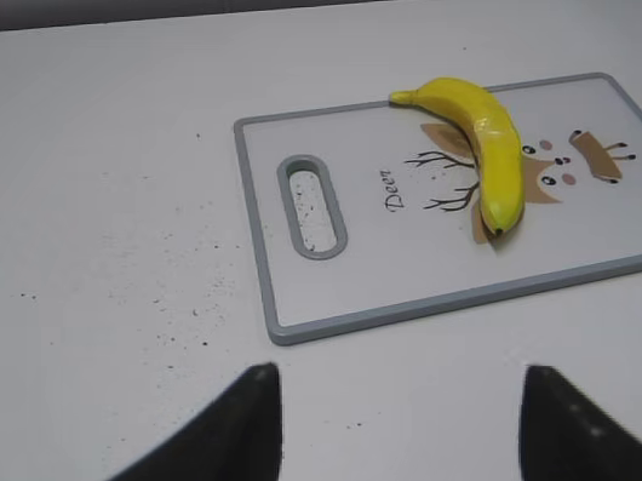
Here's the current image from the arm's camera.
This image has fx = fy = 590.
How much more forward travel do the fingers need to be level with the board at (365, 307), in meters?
Along the gripper's pointing direction, the board at (365, 307) lies ahead of the fingertips by 0.266 meters.
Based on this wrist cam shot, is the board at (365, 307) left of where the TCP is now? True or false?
true
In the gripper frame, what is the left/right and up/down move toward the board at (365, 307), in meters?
The sideways and vertical offset from the gripper's axis to the board at (365, 307) is 0.022 meters left and 0.105 meters down.
